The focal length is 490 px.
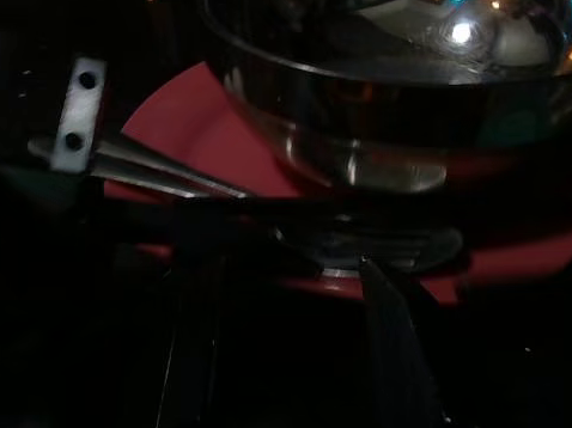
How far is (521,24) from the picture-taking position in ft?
0.679

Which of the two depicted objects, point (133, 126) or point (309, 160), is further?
point (133, 126)

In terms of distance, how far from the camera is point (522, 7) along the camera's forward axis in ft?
0.678

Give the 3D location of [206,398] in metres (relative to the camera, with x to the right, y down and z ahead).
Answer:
(-0.012, 0.027, 0.070)

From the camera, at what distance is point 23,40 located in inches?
14.76

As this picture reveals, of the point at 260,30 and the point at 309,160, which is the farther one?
the point at 260,30

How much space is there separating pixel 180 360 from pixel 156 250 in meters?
0.123

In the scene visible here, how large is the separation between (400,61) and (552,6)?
0.063 meters

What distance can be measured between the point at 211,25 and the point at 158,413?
0.132 metres

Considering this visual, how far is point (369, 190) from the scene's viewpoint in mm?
164

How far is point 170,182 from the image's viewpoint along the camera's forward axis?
0.196 meters

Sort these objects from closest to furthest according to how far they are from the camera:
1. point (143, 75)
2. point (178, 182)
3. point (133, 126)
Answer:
point (178, 182) < point (133, 126) < point (143, 75)

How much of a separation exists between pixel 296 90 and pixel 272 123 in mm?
22

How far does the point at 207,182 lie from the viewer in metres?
0.200

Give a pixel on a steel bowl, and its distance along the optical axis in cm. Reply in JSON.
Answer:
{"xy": [401, 50], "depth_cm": 23.0}

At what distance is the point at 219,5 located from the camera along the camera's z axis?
0.187 metres

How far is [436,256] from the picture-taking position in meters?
0.162

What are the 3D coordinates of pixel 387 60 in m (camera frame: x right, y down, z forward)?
(0.048, -0.073, 0.228)
